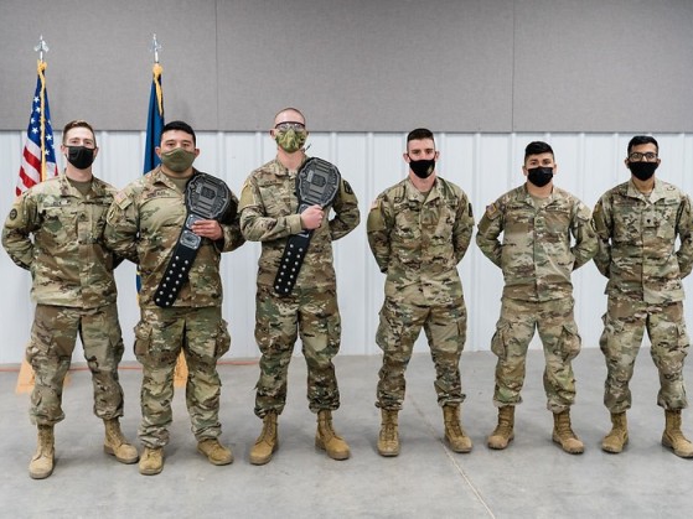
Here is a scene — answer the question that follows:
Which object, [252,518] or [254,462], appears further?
[254,462]

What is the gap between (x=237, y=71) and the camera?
210 inches

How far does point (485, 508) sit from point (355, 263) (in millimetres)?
3057

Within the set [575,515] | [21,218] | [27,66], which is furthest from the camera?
[27,66]

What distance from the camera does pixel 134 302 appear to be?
546 cm

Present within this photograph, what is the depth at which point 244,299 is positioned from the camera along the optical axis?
554 centimetres

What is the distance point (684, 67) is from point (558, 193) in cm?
331

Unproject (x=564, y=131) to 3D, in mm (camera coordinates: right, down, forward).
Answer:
(1979, -1158, 5713)

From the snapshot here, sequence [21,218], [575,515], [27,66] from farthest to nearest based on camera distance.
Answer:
[27,66] > [21,218] > [575,515]

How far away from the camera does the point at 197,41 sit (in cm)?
528

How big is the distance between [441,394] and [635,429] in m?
1.27

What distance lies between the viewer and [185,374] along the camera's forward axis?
486 centimetres

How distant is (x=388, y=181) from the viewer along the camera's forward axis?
5.55 metres

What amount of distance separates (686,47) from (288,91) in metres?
3.65

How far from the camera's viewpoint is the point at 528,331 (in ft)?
11.3

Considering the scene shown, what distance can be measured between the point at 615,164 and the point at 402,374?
139 inches

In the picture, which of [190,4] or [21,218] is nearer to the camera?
[21,218]

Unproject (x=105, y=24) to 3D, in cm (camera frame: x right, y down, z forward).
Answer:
(-196, -192, 519)

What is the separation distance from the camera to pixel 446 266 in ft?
11.2

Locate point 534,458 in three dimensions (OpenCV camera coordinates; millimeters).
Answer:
(1008, 1067, 3372)

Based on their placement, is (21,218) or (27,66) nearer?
(21,218)

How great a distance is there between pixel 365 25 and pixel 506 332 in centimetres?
318

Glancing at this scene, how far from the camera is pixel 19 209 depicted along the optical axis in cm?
323
